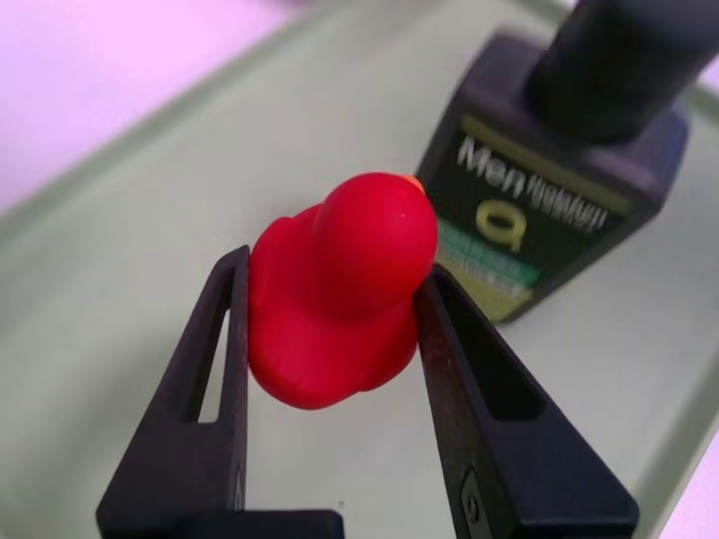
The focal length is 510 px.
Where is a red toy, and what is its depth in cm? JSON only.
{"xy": [336, 289], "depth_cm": 9.8}
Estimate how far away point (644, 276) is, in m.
0.23
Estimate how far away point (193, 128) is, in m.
0.25
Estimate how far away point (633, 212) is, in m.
0.13
